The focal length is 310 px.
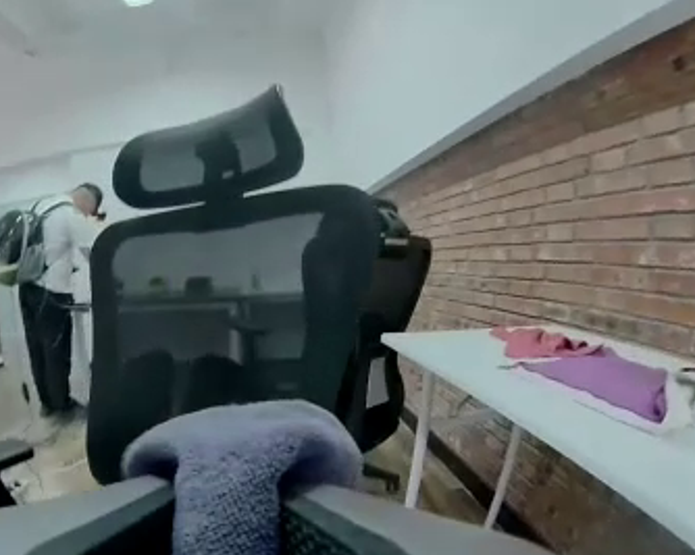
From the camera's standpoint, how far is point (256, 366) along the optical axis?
37.5 cm

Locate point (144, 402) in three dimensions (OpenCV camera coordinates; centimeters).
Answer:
(-30.7, 19.5, 39.3)

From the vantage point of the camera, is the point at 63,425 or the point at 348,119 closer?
the point at 63,425

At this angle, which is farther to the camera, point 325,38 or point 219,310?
point 325,38

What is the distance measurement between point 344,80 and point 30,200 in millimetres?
3072

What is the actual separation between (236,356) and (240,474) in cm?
34.3

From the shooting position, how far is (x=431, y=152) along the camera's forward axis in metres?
1.48

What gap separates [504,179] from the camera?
1191 mm

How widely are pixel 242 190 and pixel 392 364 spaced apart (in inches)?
31.04

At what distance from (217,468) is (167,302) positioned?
1.432 feet

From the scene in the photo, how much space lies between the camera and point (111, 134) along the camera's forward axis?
2.18 meters

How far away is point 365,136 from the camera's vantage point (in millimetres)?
2090

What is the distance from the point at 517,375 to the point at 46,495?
163.9cm

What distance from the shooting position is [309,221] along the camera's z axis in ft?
1.33

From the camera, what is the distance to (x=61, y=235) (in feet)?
4.31

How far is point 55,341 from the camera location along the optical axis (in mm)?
1300

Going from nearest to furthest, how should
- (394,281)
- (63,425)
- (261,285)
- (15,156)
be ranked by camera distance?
(261,285) → (394,281) → (63,425) → (15,156)

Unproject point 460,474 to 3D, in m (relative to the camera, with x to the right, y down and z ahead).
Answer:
(0.552, 0.827, 1.279)

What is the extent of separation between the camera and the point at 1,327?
196.7 cm

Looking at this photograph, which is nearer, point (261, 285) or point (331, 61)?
point (261, 285)

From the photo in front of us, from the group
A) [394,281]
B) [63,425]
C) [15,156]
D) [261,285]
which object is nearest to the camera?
[261,285]

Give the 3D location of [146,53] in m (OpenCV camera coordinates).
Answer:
(-1.617, -2.177, 2.230)

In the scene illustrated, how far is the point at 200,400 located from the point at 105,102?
315.8 centimetres
